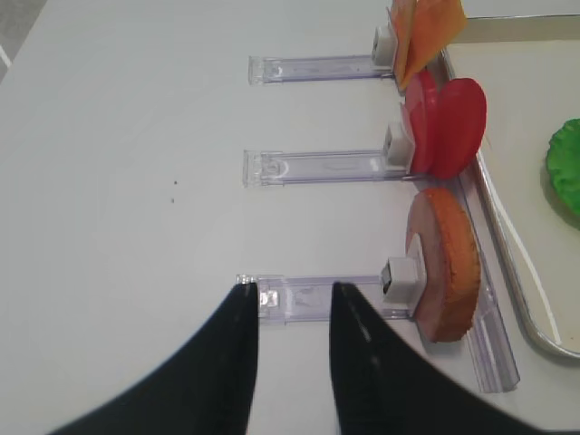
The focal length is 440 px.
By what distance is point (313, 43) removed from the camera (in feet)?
1.669

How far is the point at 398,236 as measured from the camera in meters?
0.357

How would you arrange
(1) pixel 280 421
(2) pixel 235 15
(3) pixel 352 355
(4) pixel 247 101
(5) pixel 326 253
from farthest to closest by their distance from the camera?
(2) pixel 235 15 → (4) pixel 247 101 → (5) pixel 326 253 → (1) pixel 280 421 → (3) pixel 352 355

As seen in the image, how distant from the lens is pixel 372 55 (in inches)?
18.52

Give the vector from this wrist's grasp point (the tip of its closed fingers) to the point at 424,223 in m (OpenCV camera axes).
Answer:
(0.082, -0.011, 0.157)

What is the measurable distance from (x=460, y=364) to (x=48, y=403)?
0.911 feet

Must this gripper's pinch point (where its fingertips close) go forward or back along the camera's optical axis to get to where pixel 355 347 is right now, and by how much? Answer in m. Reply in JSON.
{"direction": "back", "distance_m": 0.036}

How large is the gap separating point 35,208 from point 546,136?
0.463m

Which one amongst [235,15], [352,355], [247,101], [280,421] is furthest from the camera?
[235,15]

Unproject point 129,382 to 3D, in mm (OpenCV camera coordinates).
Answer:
(-110, 127, 305)

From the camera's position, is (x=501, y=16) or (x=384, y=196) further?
(x=501, y=16)

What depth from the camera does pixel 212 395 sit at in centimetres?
6.8

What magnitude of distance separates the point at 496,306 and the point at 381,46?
0.272m

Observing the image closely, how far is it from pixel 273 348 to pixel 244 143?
197 mm

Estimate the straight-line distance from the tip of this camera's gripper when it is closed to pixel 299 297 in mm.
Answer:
216

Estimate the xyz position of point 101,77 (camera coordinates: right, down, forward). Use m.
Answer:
(-0.213, -0.134, 0.501)

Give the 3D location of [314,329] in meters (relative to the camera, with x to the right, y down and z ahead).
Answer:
(0.016, 0.094, 0.317)

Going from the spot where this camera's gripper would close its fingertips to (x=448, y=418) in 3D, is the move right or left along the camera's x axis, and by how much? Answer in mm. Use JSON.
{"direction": "right", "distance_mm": 20}

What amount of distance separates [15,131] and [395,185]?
383 millimetres

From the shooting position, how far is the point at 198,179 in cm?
40.3

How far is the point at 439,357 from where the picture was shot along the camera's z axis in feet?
0.985

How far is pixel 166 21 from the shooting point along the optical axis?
557 millimetres

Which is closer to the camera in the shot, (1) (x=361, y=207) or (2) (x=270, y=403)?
(2) (x=270, y=403)

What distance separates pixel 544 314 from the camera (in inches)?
12.37

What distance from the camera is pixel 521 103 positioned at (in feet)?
1.418

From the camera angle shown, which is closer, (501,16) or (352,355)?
(352,355)
